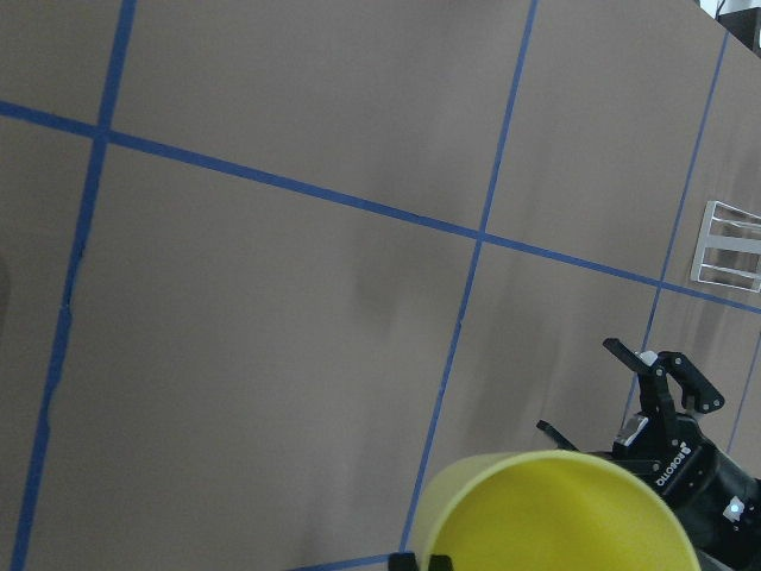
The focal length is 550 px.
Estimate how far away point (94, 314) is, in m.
0.436
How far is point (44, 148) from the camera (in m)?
0.398
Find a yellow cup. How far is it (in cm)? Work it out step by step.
Pixel: (555, 510)
Opposite edges: (419, 510), (670, 510)
Apparent size = 670 - 419 = 251 px
True size: about 10.9 cm
Depth = focal length * true size / apparent size = 550 * 10.9 / 251 = 23.9 cm
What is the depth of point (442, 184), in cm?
59.9
